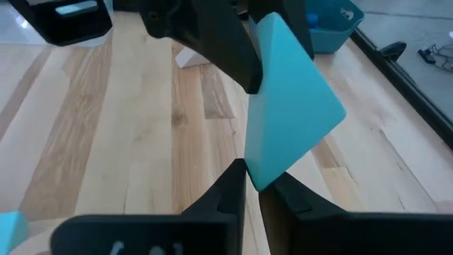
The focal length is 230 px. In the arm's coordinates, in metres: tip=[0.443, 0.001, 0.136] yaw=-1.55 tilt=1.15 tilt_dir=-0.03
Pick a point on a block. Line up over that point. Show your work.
Block: pixel (284, 106)
Where the gripper would land: (251, 166)
Offset right in the image ≈ 0.004 m
Offset up in the image ≈ 0.000 m
Image right, in the arm's axes = (cos(yaw), sin(yaw)) = (cos(-1.55), sin(-1.55)) = (0.021, -1.000)
Image up, in the arm's axes = (-sin(yaw), cos(yaw)) = (1.000, 0.021)
Move = offset right × image right + offset up × image up = 0.004 × (0.021, -1.000) + 0.000 × (1.000, 0.021) = (0.000, -0.004) m
New position = tip + move = (0.443, 0.001) + (0.000, -0.004) = (0.443, -0.003) m
Length of the move = √(0.000² + (-0.004)²) = 0.004 m
Lined up before moving (within 0.02 m)? 0.004 < 0.02, so yes
